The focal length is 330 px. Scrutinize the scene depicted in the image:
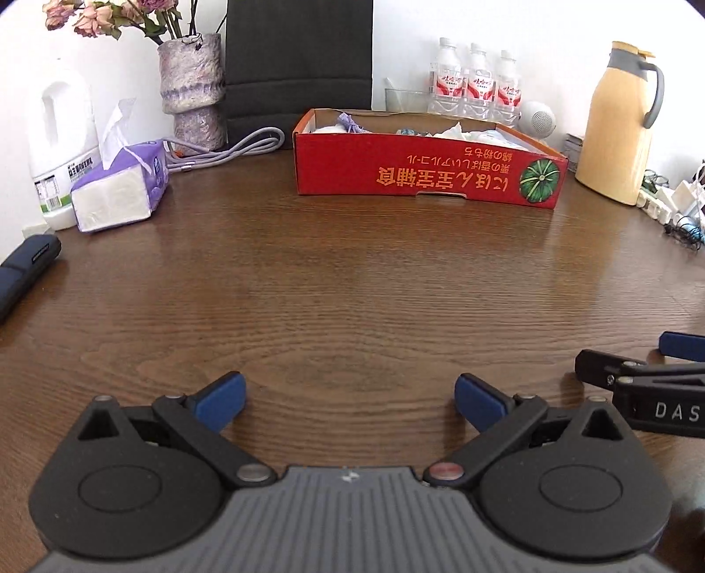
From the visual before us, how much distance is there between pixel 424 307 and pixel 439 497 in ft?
0.53

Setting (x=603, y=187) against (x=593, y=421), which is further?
(x=603, y=187)

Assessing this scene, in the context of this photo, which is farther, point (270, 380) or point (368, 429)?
point (270, 380)

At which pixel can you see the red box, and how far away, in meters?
(423,170), 0.329 meters

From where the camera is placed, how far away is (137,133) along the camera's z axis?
57.5cm

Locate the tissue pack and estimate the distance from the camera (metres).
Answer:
(121, 192), 0.280 metres

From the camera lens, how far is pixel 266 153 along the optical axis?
1.640 ft

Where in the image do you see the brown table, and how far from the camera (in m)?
(353, 282), 0.224 m

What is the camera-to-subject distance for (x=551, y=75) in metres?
0.49

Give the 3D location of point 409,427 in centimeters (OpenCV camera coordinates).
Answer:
(2.7, 6.0, 14.0)

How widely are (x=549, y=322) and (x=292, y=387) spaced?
0.560 ft

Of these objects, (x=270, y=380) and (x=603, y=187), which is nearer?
(x=270, y=380)

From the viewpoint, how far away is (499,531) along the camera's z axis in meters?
0.04

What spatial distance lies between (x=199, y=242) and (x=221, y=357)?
0.14 metres

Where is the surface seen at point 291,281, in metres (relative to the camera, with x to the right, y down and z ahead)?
(-0.041, -0.009, 0.225)

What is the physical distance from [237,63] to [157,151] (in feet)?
0.78

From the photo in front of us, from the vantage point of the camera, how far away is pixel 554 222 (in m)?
0.32

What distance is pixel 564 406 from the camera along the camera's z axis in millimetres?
143

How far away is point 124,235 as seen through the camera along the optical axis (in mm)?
289

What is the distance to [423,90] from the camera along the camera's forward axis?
0.55 meters
